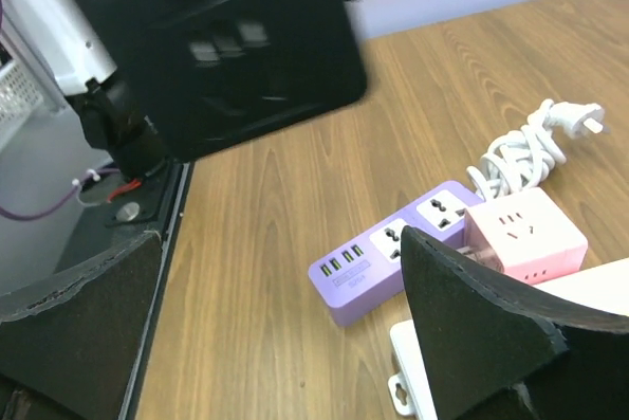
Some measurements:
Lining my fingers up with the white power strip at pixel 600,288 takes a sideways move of 212mm to the right.
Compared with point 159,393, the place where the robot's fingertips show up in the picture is higher.
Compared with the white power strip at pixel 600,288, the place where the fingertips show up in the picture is higher.
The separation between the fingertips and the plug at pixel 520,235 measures 216mm.
